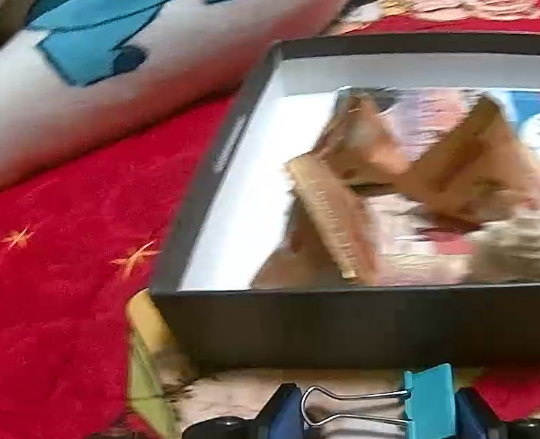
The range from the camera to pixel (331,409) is 0.163 meters.
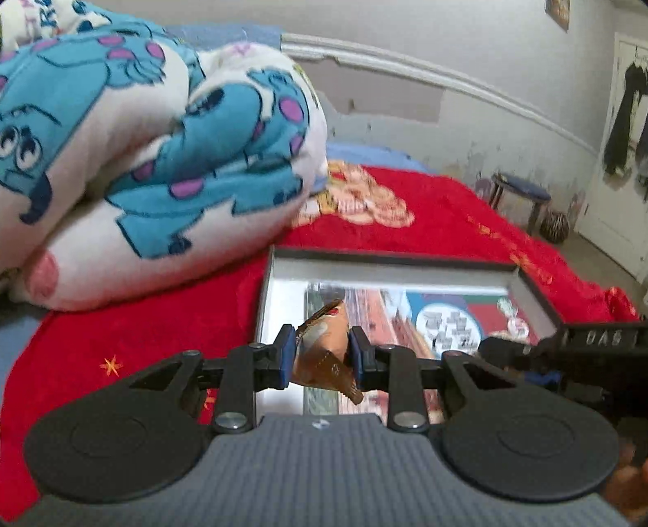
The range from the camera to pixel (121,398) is 0.059 meters.
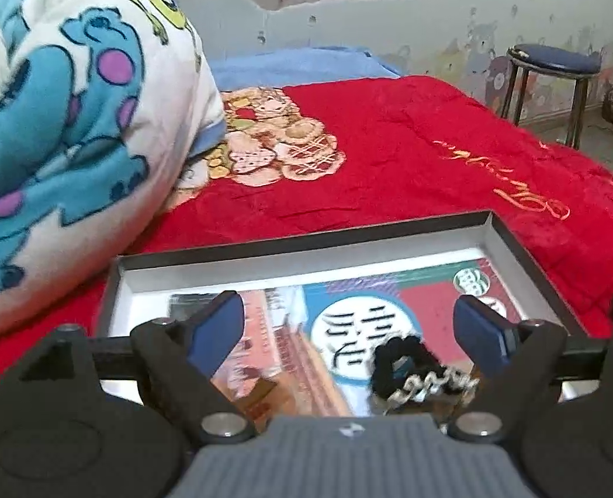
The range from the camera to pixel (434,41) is 1.252 meters.
